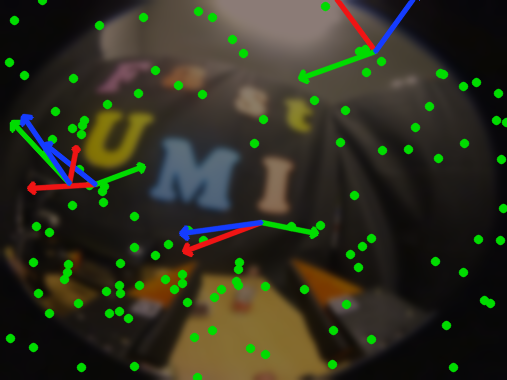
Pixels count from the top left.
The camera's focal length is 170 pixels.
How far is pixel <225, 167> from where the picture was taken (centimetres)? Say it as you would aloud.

seventy centimetres

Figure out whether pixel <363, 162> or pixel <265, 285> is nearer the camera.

pixel <265, 285>

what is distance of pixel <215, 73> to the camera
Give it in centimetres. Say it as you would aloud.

seventy-five centimetres

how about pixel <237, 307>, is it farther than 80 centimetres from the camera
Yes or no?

no

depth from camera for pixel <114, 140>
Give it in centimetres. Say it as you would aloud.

fifty-one centimetres

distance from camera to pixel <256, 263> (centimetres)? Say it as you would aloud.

seventy-three centimetres

